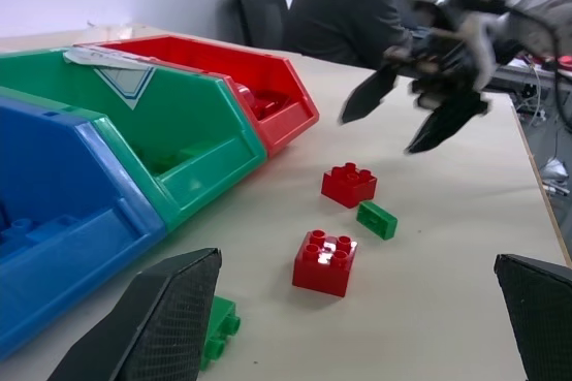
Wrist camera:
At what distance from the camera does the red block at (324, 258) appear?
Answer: 8.8 in
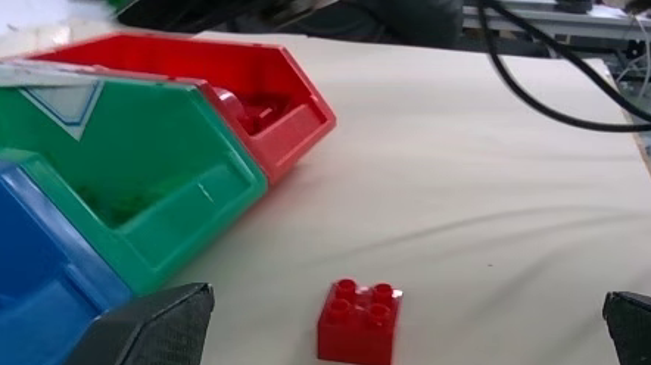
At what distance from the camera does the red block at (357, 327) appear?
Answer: 8.9 in
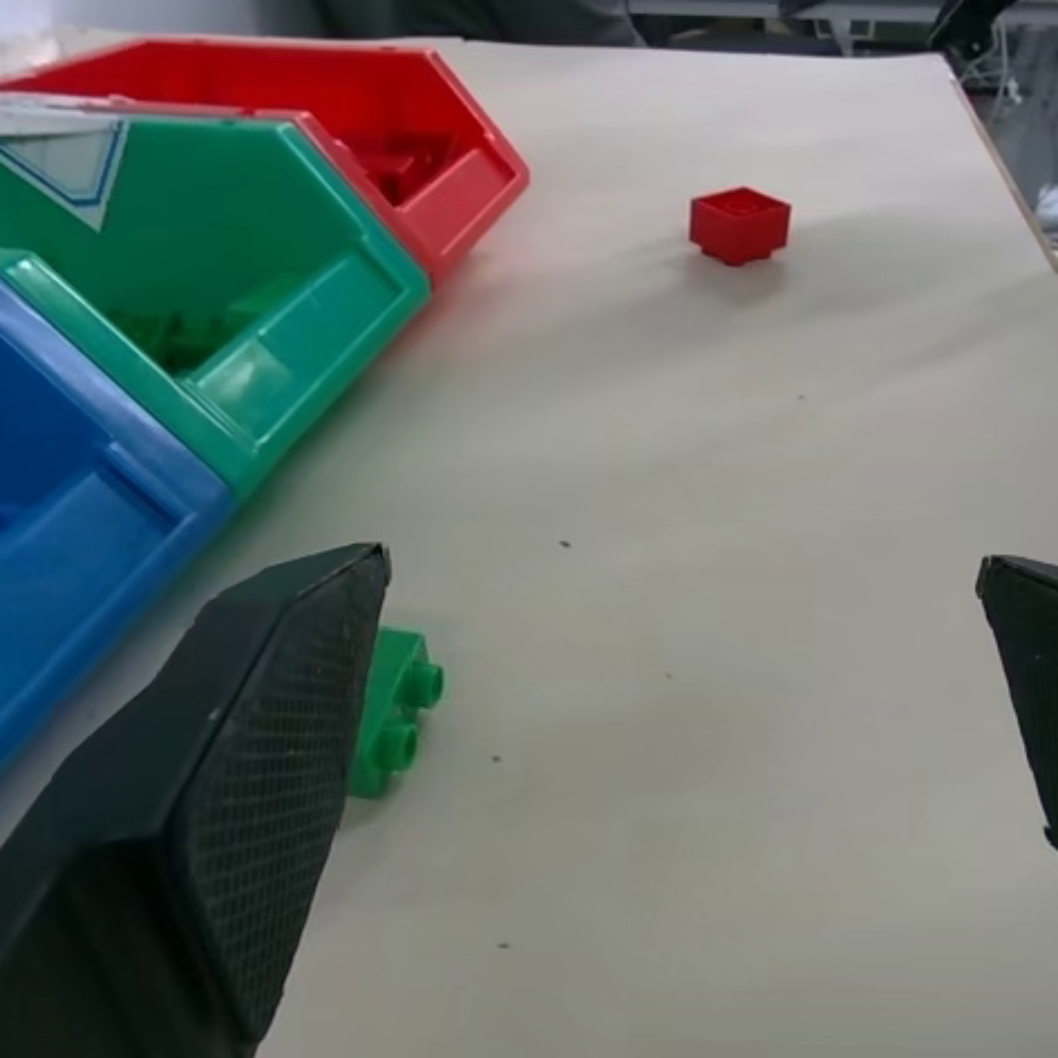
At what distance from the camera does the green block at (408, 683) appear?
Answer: 6.8 in
